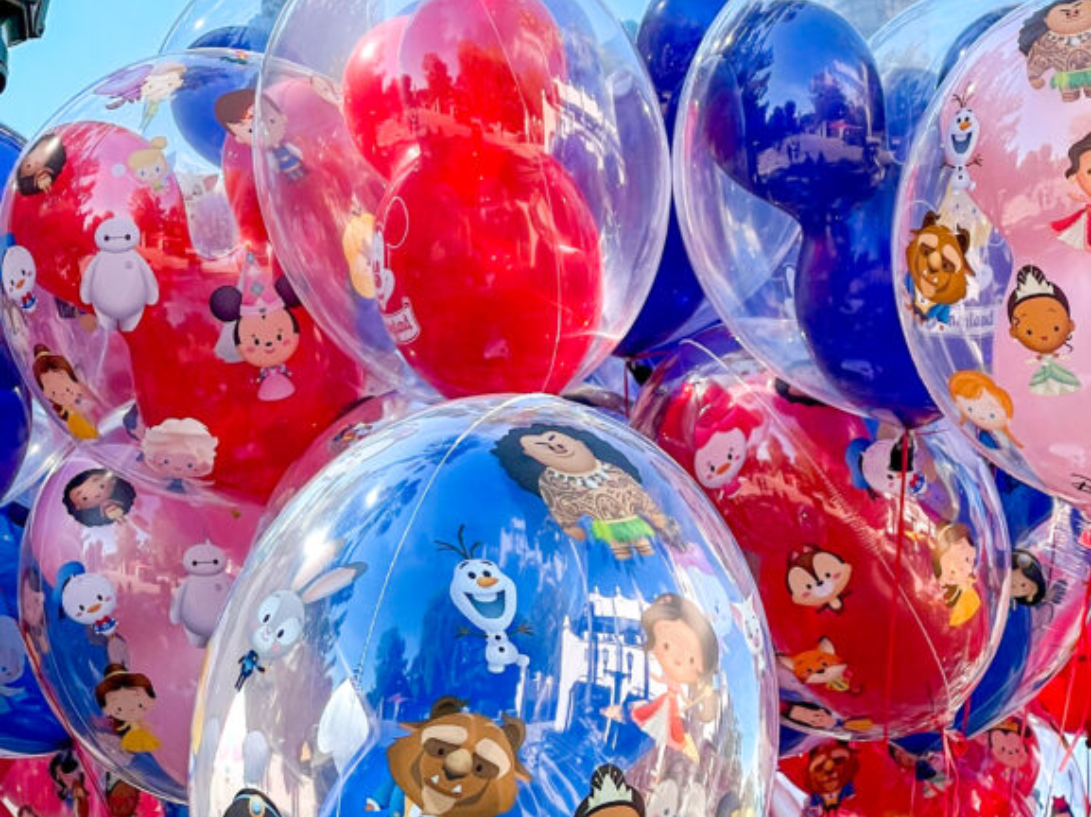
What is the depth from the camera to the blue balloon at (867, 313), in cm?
311.5
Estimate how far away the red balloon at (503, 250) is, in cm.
285.7
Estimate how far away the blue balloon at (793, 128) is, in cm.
309.6
